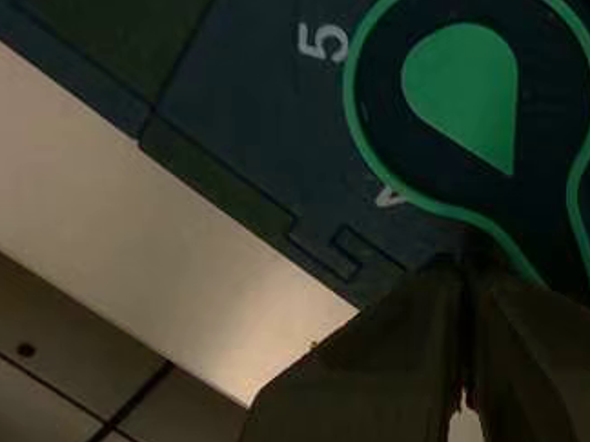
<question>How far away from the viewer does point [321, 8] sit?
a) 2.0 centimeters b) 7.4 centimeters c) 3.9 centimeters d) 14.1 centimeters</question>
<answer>d) 14.1 centimeters</answer>
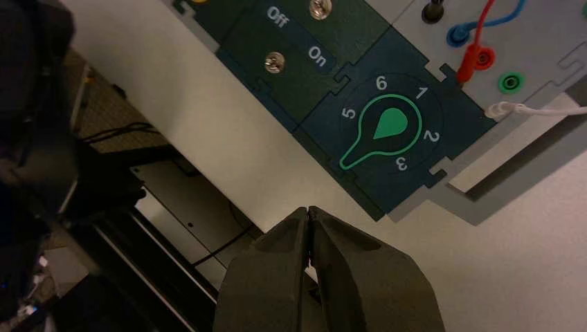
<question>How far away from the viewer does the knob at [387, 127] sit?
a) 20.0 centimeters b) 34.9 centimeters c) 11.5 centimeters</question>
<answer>a) 20.0 centimeters</answer>
